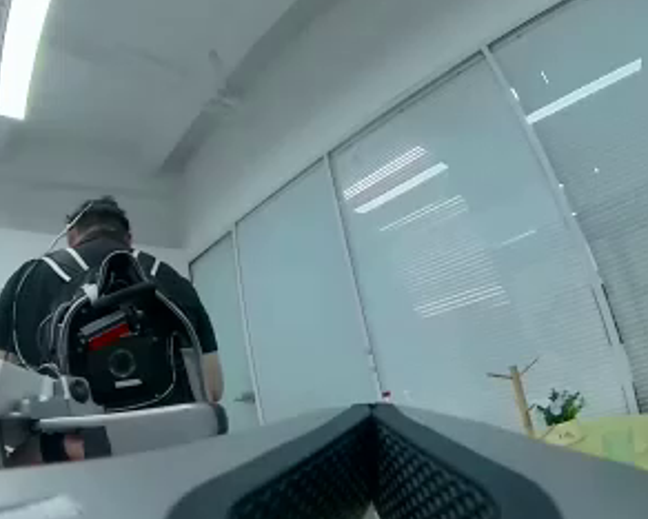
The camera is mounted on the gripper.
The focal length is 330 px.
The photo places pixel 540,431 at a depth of 1.0 m.
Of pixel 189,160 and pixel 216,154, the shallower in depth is pixel 216,154.
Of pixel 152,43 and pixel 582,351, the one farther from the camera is pixel 152,43.
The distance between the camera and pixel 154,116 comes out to 2.7 m.
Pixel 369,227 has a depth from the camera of 1.7 m.
